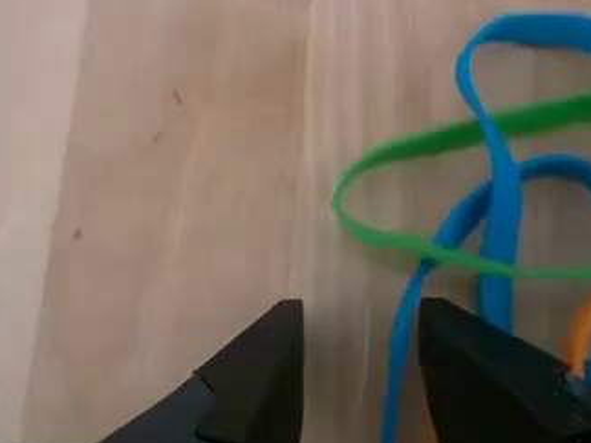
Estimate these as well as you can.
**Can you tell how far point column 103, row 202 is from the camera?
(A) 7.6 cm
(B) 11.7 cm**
(B)

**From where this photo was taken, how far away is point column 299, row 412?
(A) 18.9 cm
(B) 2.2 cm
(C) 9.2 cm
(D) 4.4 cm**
(C)

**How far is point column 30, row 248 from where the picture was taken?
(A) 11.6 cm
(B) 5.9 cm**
(A)

